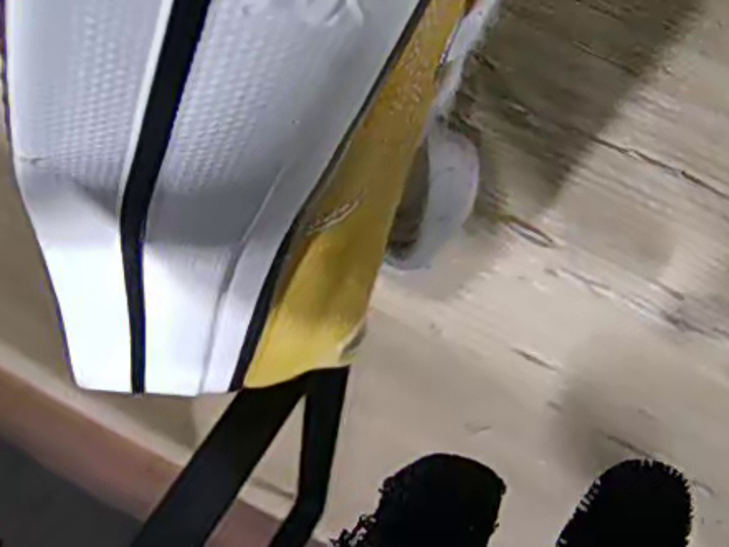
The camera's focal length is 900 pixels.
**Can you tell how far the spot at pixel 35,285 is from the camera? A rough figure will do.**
roughly 15 inches

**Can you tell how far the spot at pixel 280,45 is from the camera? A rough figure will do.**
roughly 3 inches

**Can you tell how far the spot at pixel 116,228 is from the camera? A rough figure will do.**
roughly 4 inches

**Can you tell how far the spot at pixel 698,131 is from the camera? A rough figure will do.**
roughly 6 inches

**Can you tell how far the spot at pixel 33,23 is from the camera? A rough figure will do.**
roughly 3 inches

